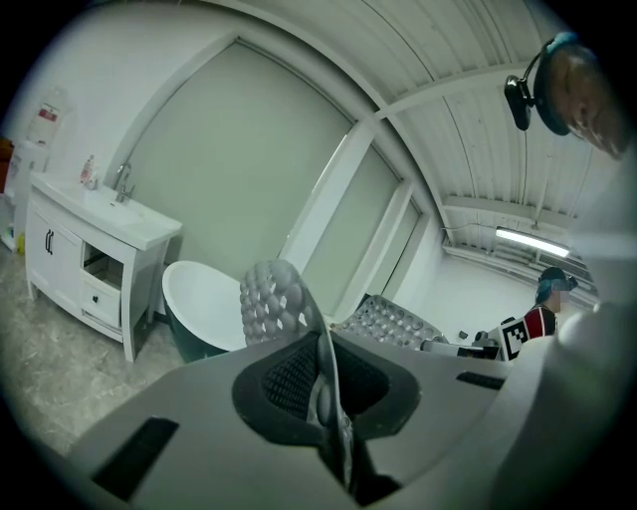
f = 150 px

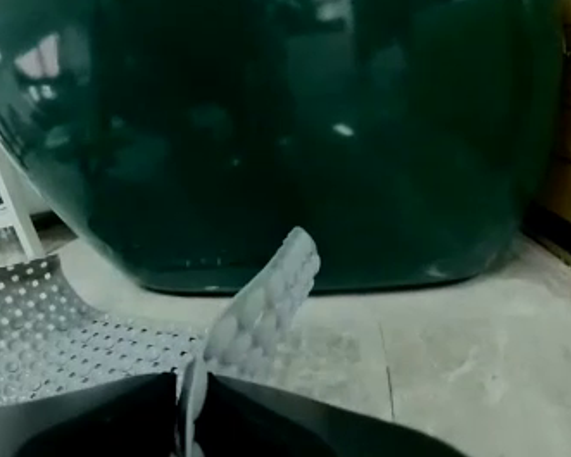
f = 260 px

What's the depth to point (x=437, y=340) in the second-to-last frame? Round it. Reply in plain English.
The distance between the lens and point (x=437, y=340) in the second-to-last frame is 0.2 metres.
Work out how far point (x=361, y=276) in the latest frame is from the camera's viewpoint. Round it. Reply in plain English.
The distance between the camera and point (x=361, y=276) in the latest frame comes out to 0.4 metres.
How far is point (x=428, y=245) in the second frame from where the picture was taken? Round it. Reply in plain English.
Point (x=428, y=245) in the second frame is at a depth of 0.3 metres.
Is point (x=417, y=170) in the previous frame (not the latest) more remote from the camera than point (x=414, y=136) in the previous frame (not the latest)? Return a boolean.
True
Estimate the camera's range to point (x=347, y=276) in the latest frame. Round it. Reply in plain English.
The camera is separated from point (x=347, y=276) in the latest frame by 0.4 metres.
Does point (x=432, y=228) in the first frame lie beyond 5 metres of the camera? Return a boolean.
False
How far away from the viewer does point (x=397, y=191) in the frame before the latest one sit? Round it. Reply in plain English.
Measured from the camera, point (x=397, y=191) in the frame before the latest one is 1.9 metres away.
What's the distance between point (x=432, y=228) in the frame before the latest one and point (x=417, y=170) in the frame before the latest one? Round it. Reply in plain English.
The distance of point (x=432, y=228) in the frame before the latest one from point (x=417, y=170) in the frame before the latest one is about 1.2 metres.
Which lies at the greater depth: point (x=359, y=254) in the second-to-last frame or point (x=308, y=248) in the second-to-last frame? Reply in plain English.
Out of point (x=359, y=254) in the second-to-last frame and point (x=308, y=248) in the second-to-last frame, the one further from the camera is point (x=359, y=254) in the second-to-last frame.
